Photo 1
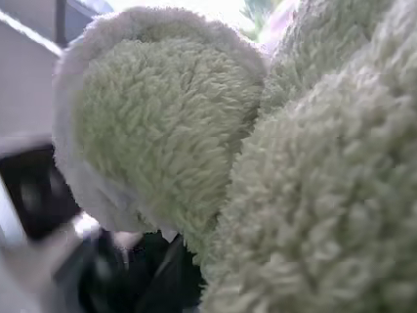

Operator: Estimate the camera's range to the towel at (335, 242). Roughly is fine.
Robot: 5 cm
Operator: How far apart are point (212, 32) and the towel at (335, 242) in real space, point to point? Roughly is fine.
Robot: 6 cm
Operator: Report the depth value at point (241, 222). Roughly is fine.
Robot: 6 cm
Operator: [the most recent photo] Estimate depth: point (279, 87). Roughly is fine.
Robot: 7 cm
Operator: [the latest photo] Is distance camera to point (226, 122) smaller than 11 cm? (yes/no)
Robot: Yes
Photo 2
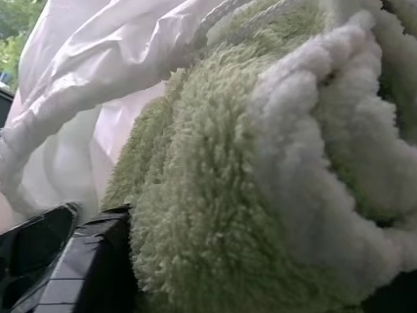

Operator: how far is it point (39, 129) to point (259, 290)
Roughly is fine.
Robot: 11 cm
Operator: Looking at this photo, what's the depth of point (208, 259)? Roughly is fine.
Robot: 6 cm
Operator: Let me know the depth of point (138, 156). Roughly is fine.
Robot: 10 cm
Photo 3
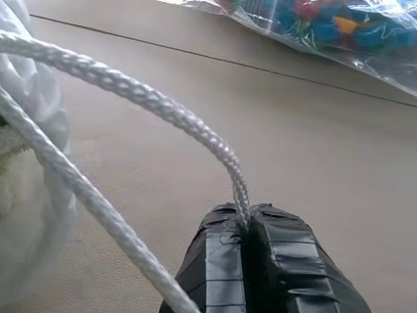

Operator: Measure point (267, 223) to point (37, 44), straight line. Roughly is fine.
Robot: 5 cm
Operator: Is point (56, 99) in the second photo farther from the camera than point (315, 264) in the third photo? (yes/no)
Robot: Yes
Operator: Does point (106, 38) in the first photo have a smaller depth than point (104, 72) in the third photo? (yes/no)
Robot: No
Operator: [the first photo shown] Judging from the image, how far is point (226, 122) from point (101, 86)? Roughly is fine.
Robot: 3 cm
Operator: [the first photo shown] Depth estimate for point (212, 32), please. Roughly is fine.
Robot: 9 cm
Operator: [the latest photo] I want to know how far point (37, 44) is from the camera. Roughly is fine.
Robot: 6 cm
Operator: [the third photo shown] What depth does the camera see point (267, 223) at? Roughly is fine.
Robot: 8 cm
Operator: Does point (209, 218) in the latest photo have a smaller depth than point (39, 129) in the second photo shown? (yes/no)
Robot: Yes
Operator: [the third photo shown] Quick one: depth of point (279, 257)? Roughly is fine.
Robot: 6 cm
